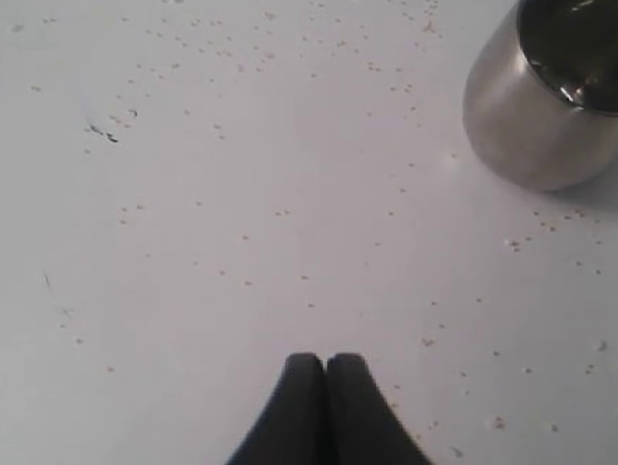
What's the distance from my viewpoint to the cup near (575,79)?
=> Depth: 29.9 cm.
Compare the point at (606,206) with the point at (118,387): which one is closer to the camera?
=> The point at (118,387) is nearer.
Which one is more distant from the lens: the point at (541,440) or the point at (372,17)?
=> The point at (372,17), it's more distant.
Is distance camera to the point at (14,144) smaller than 68 cm?
=> Yes.
Find the distance between the point at (161,285) and the camera.
=> About 27.9 cm from the camera.
What is the true 3D distance from the cup near (575,79) to the point at (606,206)?
=> 5.9 cm or so.
depth of the point at (102,52)
=> Roughly 31.6 cm from the viewpoint.
